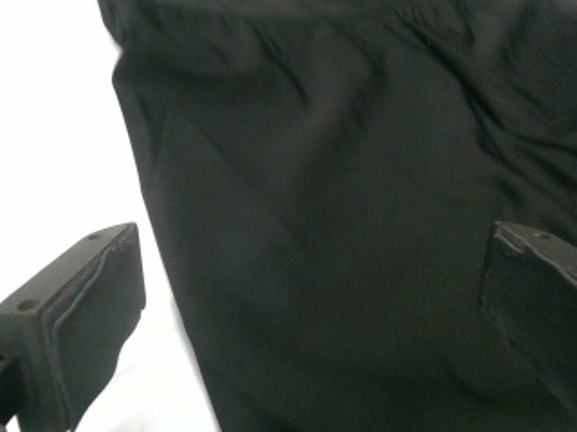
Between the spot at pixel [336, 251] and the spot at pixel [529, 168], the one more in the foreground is the spot at pixel [336, 251].
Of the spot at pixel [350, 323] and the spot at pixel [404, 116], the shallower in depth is the spot at pixel [350, 323].
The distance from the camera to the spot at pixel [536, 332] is eight centimetres.
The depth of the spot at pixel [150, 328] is twelve centimetres.
